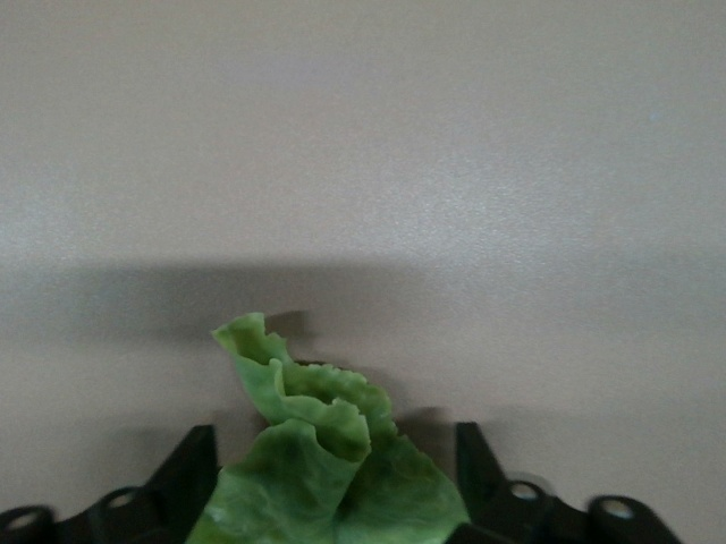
Q: which is deeper the spot at (x=217, y=525) or the spot at (x=658, y=62)
A: spot at (x=658, y=62)
Q: depth of the spot at (x=94, y=87)
(in inches) Leave out the unit.
A: 6
Q: How far into the scene is the spot at (x=614, y=62), counting from the camera (inches)? Leave out the unit.
A: 6
Q: depth of the spot at (x=565, y=120)
(in inches) Leave out the unit.
A: 6
Q: From the camera's point of view, is the spot at (x=106, y=25) more than 4 inches away? Yes or no?
A: Yes
Q: Guess how far the spot at (x=376, y=416) is from the lens. (in inches) Leave out the unit.
A: 6
